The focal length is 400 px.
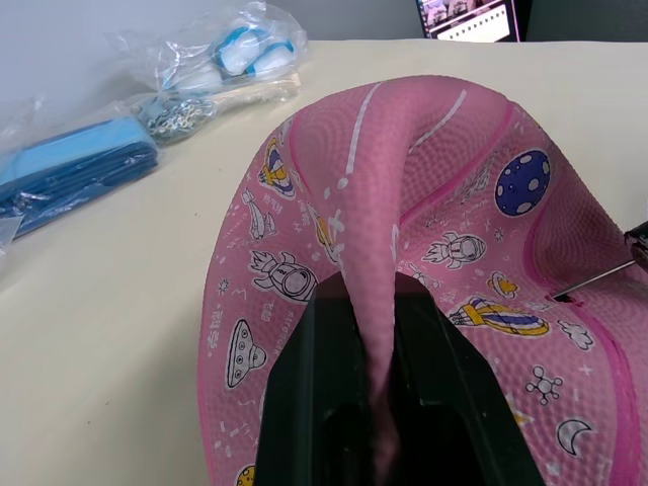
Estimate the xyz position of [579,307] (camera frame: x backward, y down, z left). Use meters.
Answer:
(-0.118, 0.018, -0.075)

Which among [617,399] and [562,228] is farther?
[562,228]

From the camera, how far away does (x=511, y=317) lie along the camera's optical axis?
0.11 meters

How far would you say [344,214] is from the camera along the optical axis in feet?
0.22

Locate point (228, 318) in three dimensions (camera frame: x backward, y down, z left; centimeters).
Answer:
(-11.9, 2.2, 2.9)

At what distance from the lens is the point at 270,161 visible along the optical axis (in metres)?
0.12

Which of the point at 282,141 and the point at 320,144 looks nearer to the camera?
the point at 320,144

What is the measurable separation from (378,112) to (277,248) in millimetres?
54

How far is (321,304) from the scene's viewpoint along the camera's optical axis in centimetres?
6.7

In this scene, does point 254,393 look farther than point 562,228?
No

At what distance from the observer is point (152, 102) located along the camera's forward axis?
0.49 meters

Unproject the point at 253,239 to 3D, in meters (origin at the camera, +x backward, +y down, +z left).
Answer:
(-0.126, -0.002, 0.023)

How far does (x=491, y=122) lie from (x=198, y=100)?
0.47 meters

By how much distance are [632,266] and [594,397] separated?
0.06m

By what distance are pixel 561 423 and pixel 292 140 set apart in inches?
3.40

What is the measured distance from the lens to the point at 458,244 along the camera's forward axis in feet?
0.43

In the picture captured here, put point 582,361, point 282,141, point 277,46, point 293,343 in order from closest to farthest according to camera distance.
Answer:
point 293,343
point 582,361
point 282,141
point 277,46

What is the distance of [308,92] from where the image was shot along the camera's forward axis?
51.8cm

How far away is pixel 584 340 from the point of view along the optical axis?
99 millimetres

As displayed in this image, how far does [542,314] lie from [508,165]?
4.7 cm

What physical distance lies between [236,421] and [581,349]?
0.284 feet

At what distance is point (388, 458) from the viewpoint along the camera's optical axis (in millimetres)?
62

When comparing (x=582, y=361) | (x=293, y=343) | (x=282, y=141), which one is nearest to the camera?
(x=293, y=343)
